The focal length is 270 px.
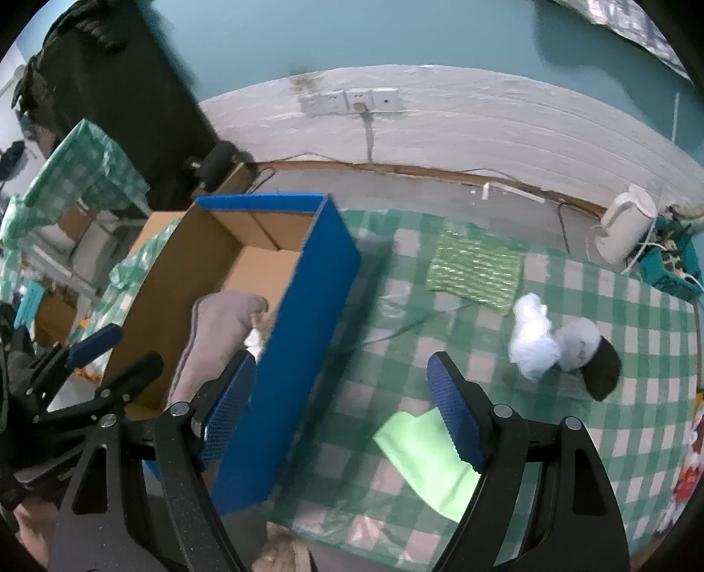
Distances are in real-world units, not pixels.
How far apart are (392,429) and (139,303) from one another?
0.332m

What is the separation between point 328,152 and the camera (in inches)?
37.41

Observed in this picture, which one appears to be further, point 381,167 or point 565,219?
point 381,167

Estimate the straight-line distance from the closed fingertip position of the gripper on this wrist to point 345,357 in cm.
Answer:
15.1

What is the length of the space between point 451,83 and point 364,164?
1.531 ft

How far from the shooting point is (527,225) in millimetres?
694

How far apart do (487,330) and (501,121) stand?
66.9cm

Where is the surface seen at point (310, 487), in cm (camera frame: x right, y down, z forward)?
(-2.9, 20.3, 21.6)

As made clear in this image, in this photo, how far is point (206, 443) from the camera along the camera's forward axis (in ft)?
0.208

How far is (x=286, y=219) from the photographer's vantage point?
0.296 meters

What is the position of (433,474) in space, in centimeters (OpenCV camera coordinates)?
(9.1, 18.5, 20.7)

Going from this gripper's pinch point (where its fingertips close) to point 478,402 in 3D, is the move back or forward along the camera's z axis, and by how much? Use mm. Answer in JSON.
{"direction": "back", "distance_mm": 55}

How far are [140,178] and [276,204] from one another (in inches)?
29.65

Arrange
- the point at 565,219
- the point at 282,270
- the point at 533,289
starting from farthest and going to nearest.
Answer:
the point at 565,219 > the point at 282,270 > the point at 533,289

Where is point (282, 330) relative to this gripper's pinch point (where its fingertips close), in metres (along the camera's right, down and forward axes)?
(-0.044, -0.003, 0.070)

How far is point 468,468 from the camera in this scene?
0.659ft

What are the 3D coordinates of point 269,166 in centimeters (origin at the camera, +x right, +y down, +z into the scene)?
(-31.6, -53.5, 111.2)

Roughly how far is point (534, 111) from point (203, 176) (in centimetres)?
115.7

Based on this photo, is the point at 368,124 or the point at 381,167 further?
the point at 381,167

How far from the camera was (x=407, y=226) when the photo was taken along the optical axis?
1.073 feet

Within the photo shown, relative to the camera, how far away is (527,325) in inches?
8.86

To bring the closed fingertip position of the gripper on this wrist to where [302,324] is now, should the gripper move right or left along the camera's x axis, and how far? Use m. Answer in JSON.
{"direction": "left", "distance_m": 0.033}

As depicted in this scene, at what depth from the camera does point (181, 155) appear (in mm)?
899

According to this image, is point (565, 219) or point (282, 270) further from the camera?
point (565, 219)

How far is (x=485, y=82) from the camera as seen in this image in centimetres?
48.6

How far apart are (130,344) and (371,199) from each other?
2.670 ft

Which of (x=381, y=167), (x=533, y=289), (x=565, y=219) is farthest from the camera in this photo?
(x=381, y=167)
